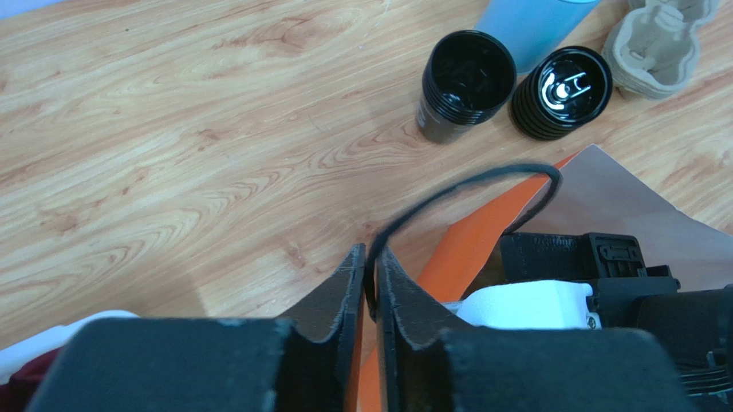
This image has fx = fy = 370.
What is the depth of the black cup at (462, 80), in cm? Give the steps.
Real size ≈ 12.1 cm
Opposite edges: (419, 125), (500, 43)
Size in the image = √((500 - 419)² + (125 - 43)²) = 115 px
Depth = focal length × real size / size in the image = 370 × 12.1 / 115 = 38.9 cm
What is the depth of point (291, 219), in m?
0.44
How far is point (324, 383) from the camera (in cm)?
5.4
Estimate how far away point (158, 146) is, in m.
0.44
